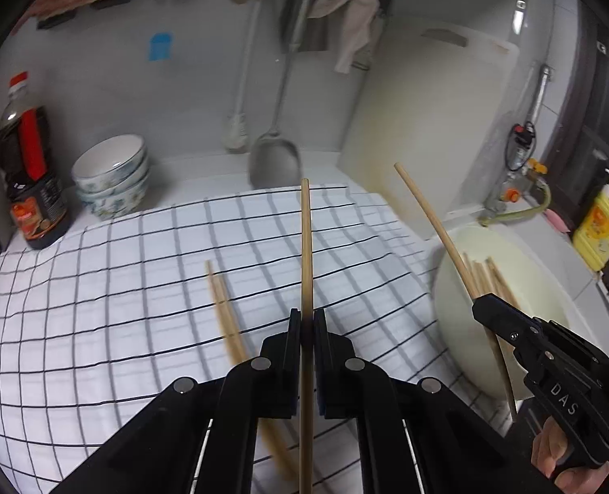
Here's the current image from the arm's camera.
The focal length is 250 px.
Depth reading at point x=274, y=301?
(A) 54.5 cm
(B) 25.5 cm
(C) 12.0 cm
B
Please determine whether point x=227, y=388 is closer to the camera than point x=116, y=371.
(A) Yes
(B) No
A
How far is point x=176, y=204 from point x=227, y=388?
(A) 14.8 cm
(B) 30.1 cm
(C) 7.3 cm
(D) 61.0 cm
B
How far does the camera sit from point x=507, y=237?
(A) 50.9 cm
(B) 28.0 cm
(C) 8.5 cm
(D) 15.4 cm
A
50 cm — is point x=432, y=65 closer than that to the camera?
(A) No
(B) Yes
B
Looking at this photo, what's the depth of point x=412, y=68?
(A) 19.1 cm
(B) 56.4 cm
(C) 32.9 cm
C
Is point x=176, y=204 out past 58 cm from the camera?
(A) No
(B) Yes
A
